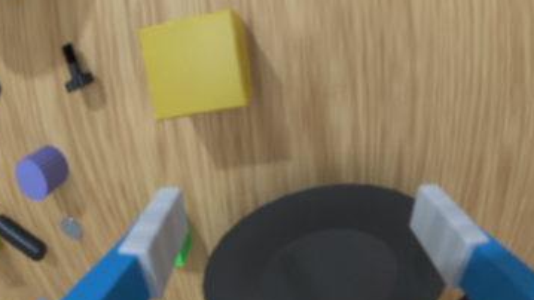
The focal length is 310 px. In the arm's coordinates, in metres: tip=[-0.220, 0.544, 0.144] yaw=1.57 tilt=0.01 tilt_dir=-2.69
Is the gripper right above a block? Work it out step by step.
Block: pixel (197, 64)
Where the gripper would land: (290, 136)
Gap right in the picture ≈ -0.043 m
Gap up in the picture ≈ 0.047 m
Picture right, in the arm's axes = (cos(yaw), sin(yaw)) = (cos(1.57), sin(1.57)) = (0.001, 1.000)
Picture up, in the arm's axes = (-sin(yaw), cos(yaw)) = (-1.000, 0.001)
Move = gap right × picture right + gap up × picture up = -0.043 × (0.001, 1.000) + 0.047 × (-1.000, 0.001) = (-0.047, -0.043) m
Target = tip + move = (-0.220, 0.544) + (-0.047, -0.043) = (-0.267, 0.501) m
Distance to move = √((-0.047)² + (-0.043)²) = 0.064 m
Lined up (within 0.02 m)? 0.064 ≥ 0.02, so no
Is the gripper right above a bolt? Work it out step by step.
Bolt: pixel (75, 70)
Where the gripper would land: (290, 136)
Gap right in the picture ≈ -0.130 m
Gap up in the picture ≈ 0.050 m
Picture right, in the arm's axes = (cos(yaw), sin(yaw)) = (cos(1.57), sin(1.57)) = (0.001, 1.000)
Picture up, in the arm's axes = (-sin(yaw), cos(yaw)) = (-1.000, 0.001)
Move = gap right × picture right + gap up × picture up = -0.130 × (0.001, 1.000) + 0.050 × (-1.000, 0.001) = (-0.050, -0.130) m
Target = tip + move = (-0.220, 0.544) + (-0.050, -0.130) = (-0.270, 0.414) m
Distance to move = √((-0.050)² + (-0.130)²) = 0.139 m
Lined up (within 0.02 m)? 0.139 ≥ 0.02, so no
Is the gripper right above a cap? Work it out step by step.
Cap: pixel (42, 173)
Where the gripper would land: (290, 136)
Gap right in the picture ≈ -0.162 m
Gap up in the picture ≈ -0.011 m
Picture right, in the arm's axes = (cos(yaw), sin(yaw)) = (cos(1.57), sin(1.57)) = (0.001, 1.000)
Picture up, in the arm's axes = (-sin(yaw), cos(yaw)) = (-1.000, 0.001)
Move = gap right × picture right + gap up × picture up = -0.162 × (0.001, 1.000) + (-0.011) × (-1.000, 0.001) = (0.011, -0.162) m
Target = tip + move = (-0.220, 0.544) + (0.011, -0.162) = (-0.209, 0.382) m
Distance to move = √(0.011² + (-0.162)²) = 0.162 m
Lined up (within 0.02 m)? 0.162 ≥ 0.02, so no
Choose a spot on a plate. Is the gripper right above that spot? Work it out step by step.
Plate: pixel (322, 275)
Where the gripper would land: (290, 136)
Gap right in the picture ≈ 0.025 m
Gap up in the picture ≈ -0.107 m
Picture right, in the arm's axes = (cos(yaw), sin(yaw)) = (cos(1.57), sin(1.57)) = (0.001, 1.000)
Picture up, in the arm's axes = (-sin(yaw), cos(yaw)) = (-1.000, 0.001)
Move = gap right × picture right + gap up × picture up = 0.025 × (0.001, 1.000) + (-0.107) × (-1.000, 0.001) = (0.107, 0.025) m
Target = tip + move = (-0.220, 0.544) + (0.107, 0.025) = (-0.113, 0.569) m
Distance to move = √(0.107² + 0.025²) = 0.110 m
Lined up (within 0.02 m)? 0.110 ≥ 0.02, so no
